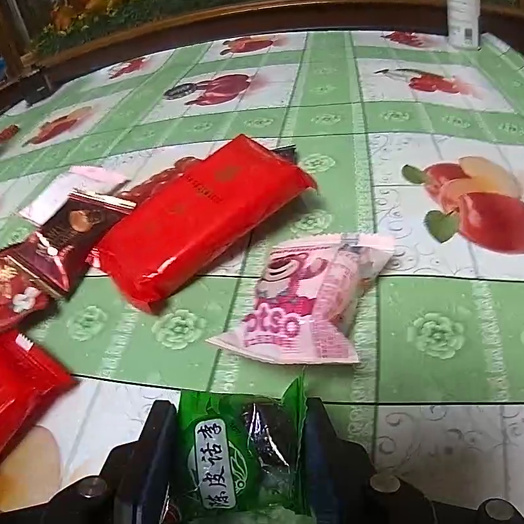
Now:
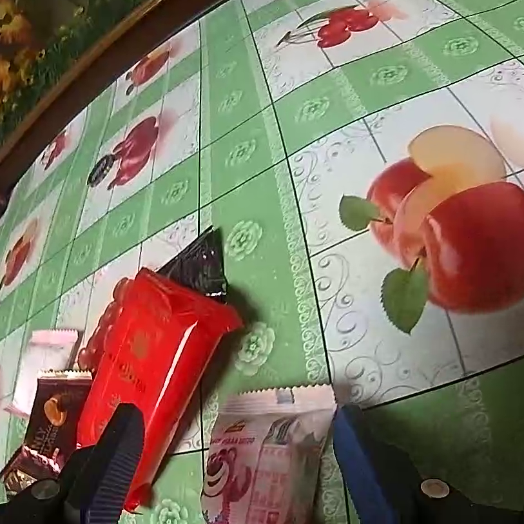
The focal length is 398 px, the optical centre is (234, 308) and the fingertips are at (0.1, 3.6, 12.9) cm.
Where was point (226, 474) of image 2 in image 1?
[295, 266]
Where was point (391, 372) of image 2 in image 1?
[426, 259]
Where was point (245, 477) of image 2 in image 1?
[320, 265]
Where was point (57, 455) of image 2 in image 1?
[67, 251]
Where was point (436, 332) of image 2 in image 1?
[460, 249]
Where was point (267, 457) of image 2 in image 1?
[342, 258]
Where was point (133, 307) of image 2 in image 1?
[228, 150]
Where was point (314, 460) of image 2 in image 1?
[365, 286]
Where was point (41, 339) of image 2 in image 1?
[81, 172]
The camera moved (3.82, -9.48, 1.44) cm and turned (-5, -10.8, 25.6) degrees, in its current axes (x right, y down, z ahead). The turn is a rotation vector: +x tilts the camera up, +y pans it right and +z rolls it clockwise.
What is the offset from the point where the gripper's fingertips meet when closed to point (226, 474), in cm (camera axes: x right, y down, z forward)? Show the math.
Same point in image 1: (295, 266)
Lens distortion: small
Corrected for the turn = (295, 266) rotated by (5, 10.8, -25.6) degrees = (340, 188)
Shift in y = 188 − 474 = -286 px
Pixels from centre = 188 − 308 = -120 px
Depth = (focal length × move down − pixels from centre × move ahead) ÷ shift = (398 × (-9.48) − (-120) × 1.44) ÷ (-286) = (-3773.04 − (-172.8)) ÷ (-286) = -3600.24 ÷ (-286) = 12.6 cm
Right of the camera ≈ -0.3 cm
Down from the camera ≈ 5.6 cm
From the fingertips = (right, down, depth) − fingertips = (-0.3, 5.6, 12.6) − (0.1, 3.6, 12.9) = (-0.4, 2.0, -0.3) cm
Would closing now pinch that exact spot? maybe
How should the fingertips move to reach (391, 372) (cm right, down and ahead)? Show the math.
Same point in image 1: (426, 259)
Lens distortion: too large to triangulate
Estimated depth ≈ 12.4 cm
Right of the camera ≈ 5.2 cm
Down from the camera ≈ 2.1 cm
From the fingertips = (right, down, depth) − fingertips = (5.2, 2.1, 12.4) − (0.1, 3.6, 12.9) = (5.1, -1.5, -0.5) cm
Would closing now pinch that exact spot? no
